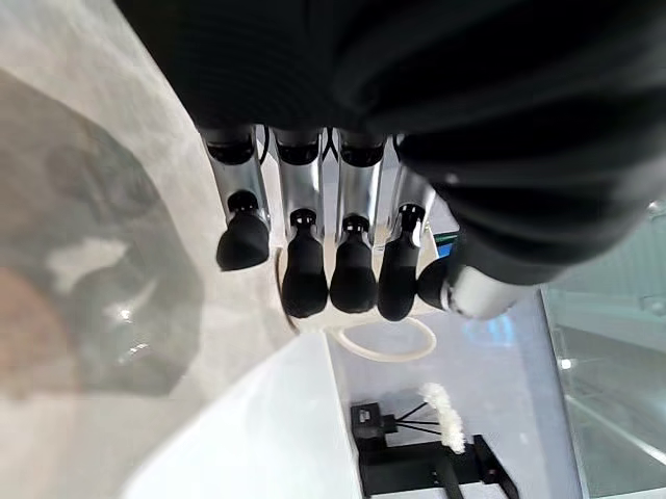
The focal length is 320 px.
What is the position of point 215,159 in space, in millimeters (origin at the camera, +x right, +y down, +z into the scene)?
(-40, -35, 105)

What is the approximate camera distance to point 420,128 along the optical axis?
64 millimetres

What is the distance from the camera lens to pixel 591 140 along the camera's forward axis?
0.049 meters

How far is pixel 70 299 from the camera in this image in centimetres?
9.7

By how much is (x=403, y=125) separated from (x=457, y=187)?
0.058ft

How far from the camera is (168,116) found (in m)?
0.150

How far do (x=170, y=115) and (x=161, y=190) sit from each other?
38 mm

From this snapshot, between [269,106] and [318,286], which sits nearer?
[269,106]

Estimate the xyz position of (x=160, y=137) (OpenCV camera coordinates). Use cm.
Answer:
(-7.9, -5.8, 14.4)

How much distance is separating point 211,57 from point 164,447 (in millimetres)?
146

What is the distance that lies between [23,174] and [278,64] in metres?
0.077

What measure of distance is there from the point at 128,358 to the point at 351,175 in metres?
0.109

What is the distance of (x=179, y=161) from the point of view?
0.157 metres

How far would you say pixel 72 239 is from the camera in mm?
99

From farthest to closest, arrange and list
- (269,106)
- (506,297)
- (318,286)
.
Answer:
(318,286)
(506,297)
(269,106)

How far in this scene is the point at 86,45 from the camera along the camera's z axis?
0.348 feet

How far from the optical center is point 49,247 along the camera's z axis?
0.091 meters

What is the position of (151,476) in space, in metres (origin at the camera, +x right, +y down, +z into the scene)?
(-0.074, 0.082, 0.128)

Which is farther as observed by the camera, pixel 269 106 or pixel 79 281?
pixel 79 281

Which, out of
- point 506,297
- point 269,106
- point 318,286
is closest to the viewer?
point 269,106

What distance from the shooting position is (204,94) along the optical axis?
70 mm
